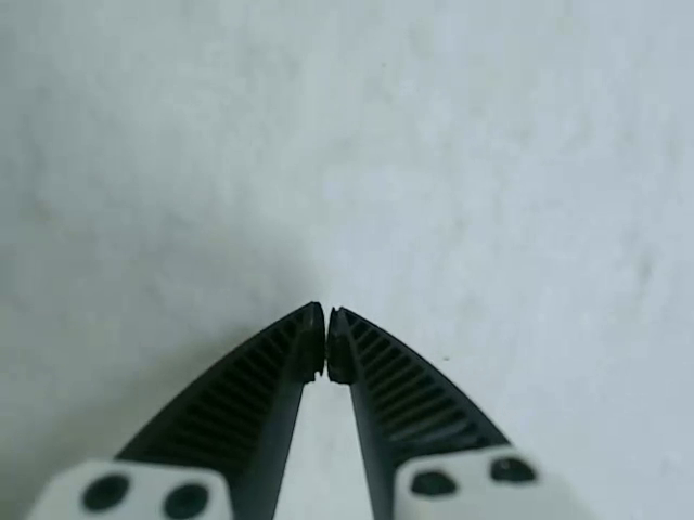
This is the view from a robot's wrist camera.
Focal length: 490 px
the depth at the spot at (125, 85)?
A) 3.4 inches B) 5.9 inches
B
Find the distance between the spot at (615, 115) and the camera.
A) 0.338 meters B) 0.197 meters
B
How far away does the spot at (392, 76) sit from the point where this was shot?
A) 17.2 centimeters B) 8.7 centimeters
A
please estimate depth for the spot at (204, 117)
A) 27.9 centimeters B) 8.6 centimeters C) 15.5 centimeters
C
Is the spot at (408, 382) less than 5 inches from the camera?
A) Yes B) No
A
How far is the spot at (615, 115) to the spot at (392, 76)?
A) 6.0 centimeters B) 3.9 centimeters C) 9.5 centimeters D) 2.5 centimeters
C
